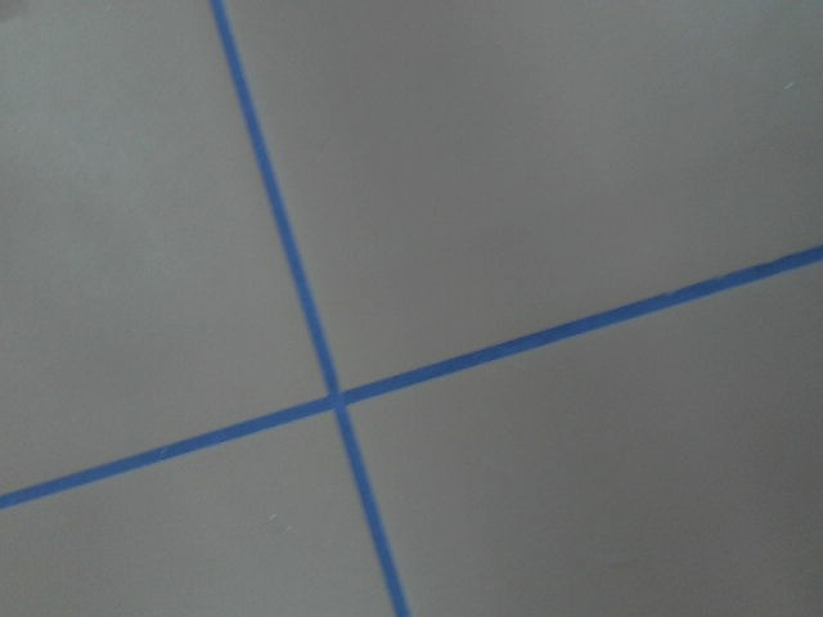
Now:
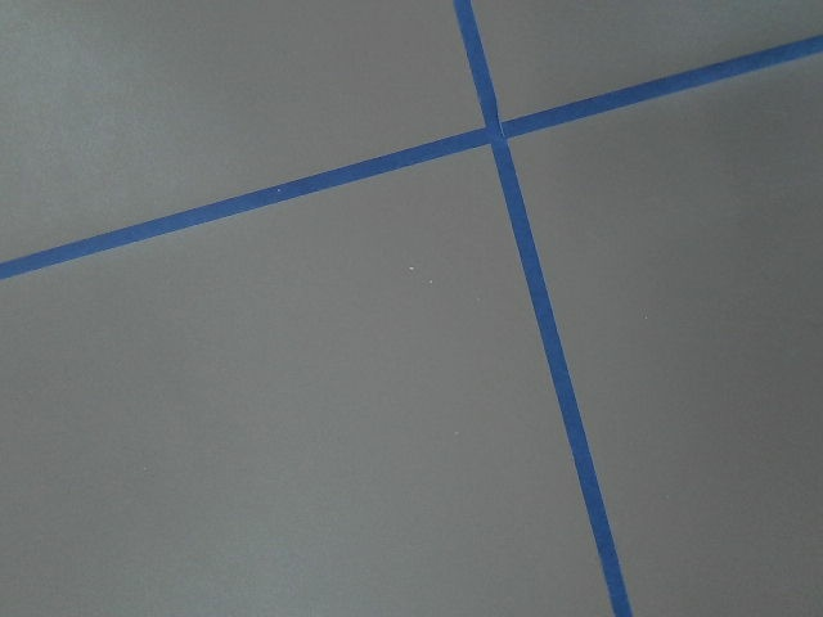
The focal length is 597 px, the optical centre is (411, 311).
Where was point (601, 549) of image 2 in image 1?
out of view
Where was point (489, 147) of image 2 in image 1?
[332, 412]
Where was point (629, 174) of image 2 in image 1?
[448, 434]
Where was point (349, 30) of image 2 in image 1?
[216, 317]
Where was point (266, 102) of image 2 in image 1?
[152, 377]
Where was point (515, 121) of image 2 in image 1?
[351, 391]
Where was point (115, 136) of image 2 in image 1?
[33, 407]
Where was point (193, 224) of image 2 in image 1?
[95, 480]
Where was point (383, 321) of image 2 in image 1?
[249, 563]
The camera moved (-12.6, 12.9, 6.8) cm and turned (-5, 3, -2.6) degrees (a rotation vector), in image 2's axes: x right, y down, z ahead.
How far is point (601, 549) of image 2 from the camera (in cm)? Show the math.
Match in image 1: out of view, so can't triangulate
Depth ≈ 35.0 cm
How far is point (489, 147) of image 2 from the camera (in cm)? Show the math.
Match in image 1: (332, 412)
Lens distortion: small
Corrected for the turn = (332, 412) rotated by (5, -3, 2.6) degrees = (298, 355)
Shift in y = 355 - 147 = 208 px
Pixels from centre = 355 - 311 = 44 px
Depth = (focal length · move down - pixels from centre · move ahead) / shift = (597 · 12.9 - 44 · 6.8) / 208 = (7701.3 - 299.2) / 208 = 7402.1 / 208 = 35.6 cm
